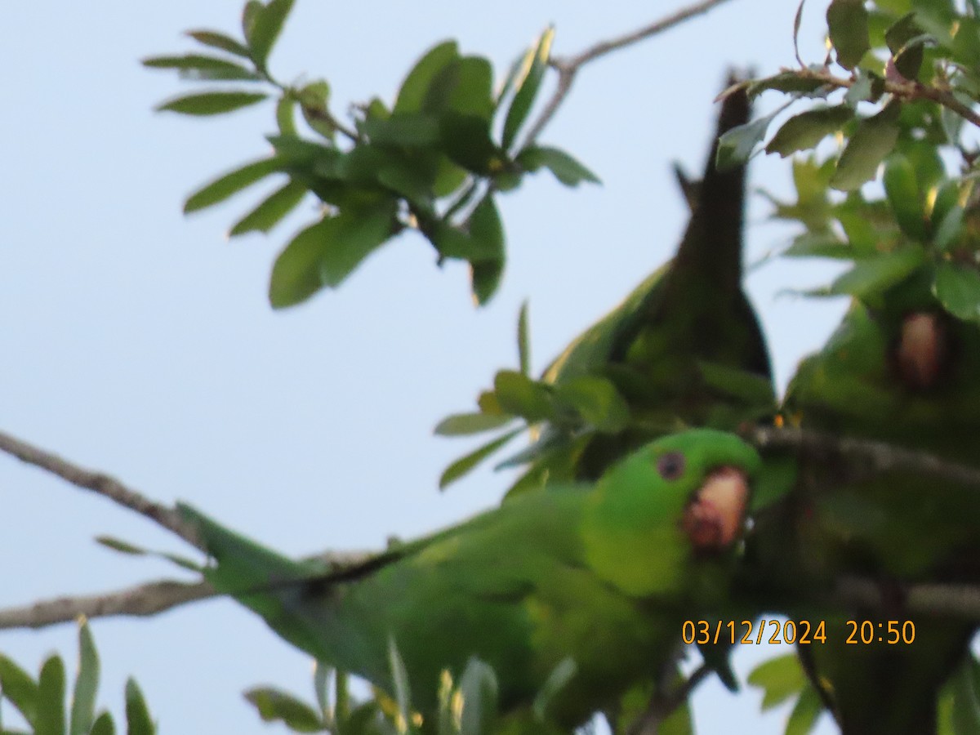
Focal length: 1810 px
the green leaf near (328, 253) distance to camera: 29.8 in
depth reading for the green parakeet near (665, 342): 30.6 in
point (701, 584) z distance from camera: 28.0 in
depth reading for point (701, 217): 29.1 in
